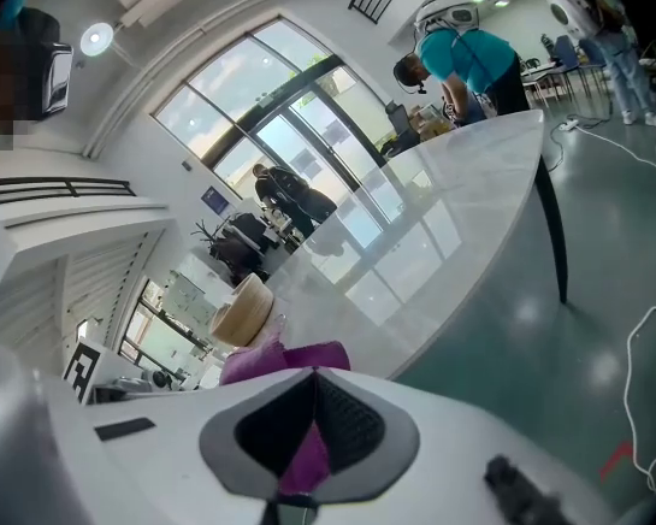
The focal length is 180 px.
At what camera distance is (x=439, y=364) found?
11.7 centimetres

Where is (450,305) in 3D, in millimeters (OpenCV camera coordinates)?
(110, 36, 143)

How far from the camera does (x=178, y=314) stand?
2.632m

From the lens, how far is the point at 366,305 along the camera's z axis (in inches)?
8.87

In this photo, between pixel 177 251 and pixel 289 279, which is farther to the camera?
pixel 177 251

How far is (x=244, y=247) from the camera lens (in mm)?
2476

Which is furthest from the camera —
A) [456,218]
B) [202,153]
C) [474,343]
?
[202,153]

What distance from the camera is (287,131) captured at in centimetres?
304.0

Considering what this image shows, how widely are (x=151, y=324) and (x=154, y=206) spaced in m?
2.926

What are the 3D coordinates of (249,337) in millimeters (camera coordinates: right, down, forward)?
(-186, 178, 387)

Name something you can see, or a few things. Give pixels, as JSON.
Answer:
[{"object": "cloth", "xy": [288, 359]}]

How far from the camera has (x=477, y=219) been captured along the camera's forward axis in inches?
7.41

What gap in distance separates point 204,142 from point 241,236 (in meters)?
2.095

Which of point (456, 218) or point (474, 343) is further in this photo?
point (456, 218)

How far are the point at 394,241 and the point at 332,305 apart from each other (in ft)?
0.467

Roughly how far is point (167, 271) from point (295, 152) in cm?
333.6

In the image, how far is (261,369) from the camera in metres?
0.120

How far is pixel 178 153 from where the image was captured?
2.416m
